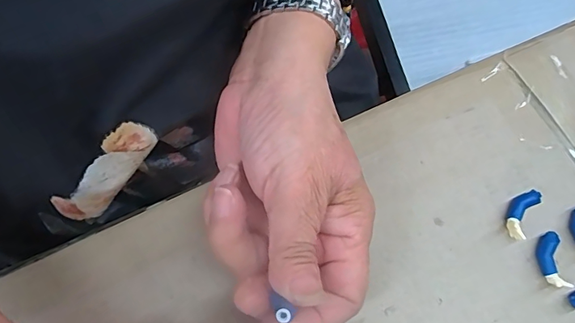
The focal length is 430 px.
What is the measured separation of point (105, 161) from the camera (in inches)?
8.07

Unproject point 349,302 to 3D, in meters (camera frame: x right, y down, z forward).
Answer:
(0.028, 0.064, 0.195)

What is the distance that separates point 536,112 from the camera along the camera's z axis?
0.264m

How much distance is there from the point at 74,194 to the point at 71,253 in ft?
0.162

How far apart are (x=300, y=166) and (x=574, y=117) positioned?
0.188m

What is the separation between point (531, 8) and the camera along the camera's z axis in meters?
0.563

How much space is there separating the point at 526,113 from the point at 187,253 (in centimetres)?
21.9

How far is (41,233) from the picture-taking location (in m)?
0.248

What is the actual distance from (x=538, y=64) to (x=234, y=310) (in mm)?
240

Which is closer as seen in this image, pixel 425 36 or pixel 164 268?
pixel 164 268

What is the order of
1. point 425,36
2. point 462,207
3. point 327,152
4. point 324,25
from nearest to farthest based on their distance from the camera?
point 327,152
point 324,25
point 462,207
point 425,36

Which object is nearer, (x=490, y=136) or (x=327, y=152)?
(x=327, y=152)

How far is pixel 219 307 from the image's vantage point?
0.225 meters

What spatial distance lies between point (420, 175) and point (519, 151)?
0.062m

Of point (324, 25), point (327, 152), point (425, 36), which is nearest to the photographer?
point (327, 152)

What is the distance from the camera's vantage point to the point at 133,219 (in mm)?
252

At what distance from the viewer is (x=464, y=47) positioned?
1.838 feet

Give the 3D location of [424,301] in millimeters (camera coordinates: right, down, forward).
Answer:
(73, 75, 230)

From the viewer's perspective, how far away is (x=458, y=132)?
0.853 ft

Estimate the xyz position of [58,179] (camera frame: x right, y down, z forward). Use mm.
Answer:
(-106, 9, 203)

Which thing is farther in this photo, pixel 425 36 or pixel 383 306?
pixel 425 36

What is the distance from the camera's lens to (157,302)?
23.0cm

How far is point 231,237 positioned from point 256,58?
0.287 ft
